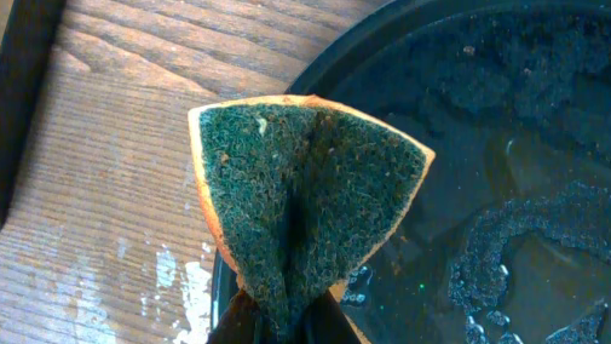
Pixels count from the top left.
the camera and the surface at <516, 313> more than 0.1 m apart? yes
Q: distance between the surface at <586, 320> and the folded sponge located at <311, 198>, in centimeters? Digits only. 21
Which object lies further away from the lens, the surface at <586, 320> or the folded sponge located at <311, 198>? surface at <586, 320>
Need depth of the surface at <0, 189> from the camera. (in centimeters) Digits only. 20
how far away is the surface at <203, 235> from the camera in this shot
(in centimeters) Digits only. 22
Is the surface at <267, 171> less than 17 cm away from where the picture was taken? yes
